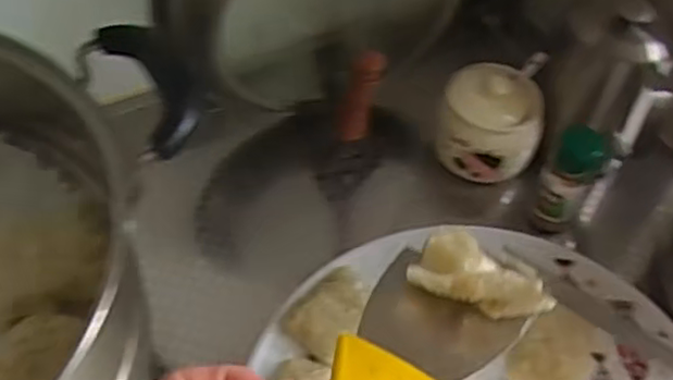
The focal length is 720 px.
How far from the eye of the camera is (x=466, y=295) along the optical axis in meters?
0.333

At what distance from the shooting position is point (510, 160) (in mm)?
735

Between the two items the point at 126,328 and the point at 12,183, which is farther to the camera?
the point at 12,183

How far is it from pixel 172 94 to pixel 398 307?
17.8 centimetres

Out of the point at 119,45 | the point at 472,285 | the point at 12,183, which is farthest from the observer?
the point at 12,183

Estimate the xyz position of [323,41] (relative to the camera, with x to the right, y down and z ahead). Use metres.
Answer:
(-0.013, -0.151, 0.744)

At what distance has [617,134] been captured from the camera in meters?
0.729

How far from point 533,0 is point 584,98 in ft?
0.701

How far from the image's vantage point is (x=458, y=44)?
0.893 m

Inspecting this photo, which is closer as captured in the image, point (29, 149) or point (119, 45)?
point (119, 45)

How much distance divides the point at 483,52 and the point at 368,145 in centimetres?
22.9

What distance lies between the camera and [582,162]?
2.175 ft

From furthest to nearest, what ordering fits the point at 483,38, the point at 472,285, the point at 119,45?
the point at 483,38 → the point at 119,45 → the point at 472,285

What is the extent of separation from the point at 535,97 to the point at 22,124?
1.564 feet

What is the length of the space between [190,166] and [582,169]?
42.1 cm

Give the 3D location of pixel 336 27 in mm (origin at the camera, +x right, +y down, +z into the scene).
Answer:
(0, -161, 721)

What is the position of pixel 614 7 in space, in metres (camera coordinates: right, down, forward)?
(0.260, -0.171, 0.677)

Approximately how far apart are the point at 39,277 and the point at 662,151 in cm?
63.7

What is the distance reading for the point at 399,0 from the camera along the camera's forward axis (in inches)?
27.69

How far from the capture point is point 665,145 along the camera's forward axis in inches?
30.48

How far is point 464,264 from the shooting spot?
344 millimetres

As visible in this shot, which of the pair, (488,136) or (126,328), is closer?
(126,328)

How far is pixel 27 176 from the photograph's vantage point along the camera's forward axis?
51.8 cm
